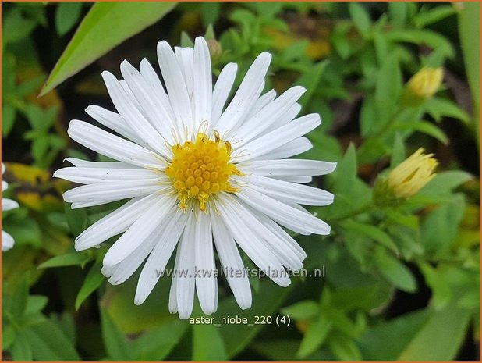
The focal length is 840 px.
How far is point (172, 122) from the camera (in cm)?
10.1
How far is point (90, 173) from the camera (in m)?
0.10
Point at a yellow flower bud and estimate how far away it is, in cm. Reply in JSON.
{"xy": [412, 174], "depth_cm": 10.8}
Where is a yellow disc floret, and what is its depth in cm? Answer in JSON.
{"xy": [201, 169], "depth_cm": 9.8}
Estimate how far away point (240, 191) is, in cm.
10.0
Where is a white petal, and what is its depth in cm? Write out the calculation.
Location: (105, 175)
Edge pixels: (53, 175), (164, 176)
Span in the image = √((164 - 53)² + (176 - 175)²) = 111 px
True span ≈ 1.3 cm
Depth = focal length × true span / span in the image = 840 × 1.3 / 111 = 9.8 cm
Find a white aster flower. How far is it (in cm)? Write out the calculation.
Location: (196, 176)
Edge pixels: (108, 72), (285, 286)
Span in the image = √((285 - 108)² + (286 - 72)²) = 278 px
True span ≈ 3.3 cm
Depth = focal length × true span / span in the image = 840 × 3.3 / 278 = 10.0 cm
